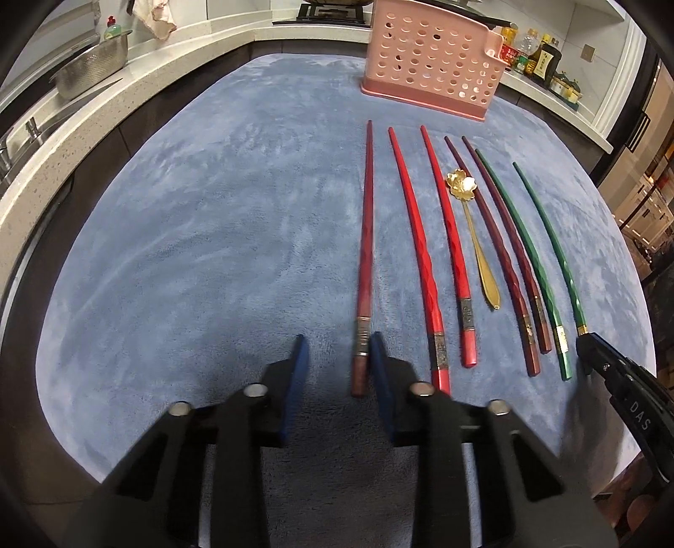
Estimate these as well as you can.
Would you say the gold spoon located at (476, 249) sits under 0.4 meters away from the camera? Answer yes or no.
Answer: yes
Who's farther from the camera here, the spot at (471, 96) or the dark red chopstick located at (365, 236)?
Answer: spot at (471, 96)
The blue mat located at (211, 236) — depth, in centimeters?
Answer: 15.0
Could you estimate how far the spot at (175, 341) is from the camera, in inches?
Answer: 4.6
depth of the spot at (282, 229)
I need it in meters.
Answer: 0.156
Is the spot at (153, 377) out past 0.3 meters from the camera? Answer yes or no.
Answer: no
